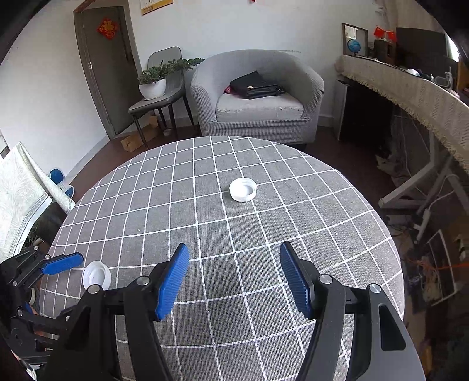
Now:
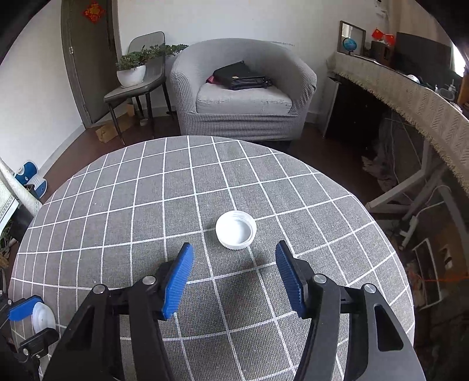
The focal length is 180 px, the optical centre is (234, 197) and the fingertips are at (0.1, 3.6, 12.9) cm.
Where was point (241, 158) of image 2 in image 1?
[250, 150]
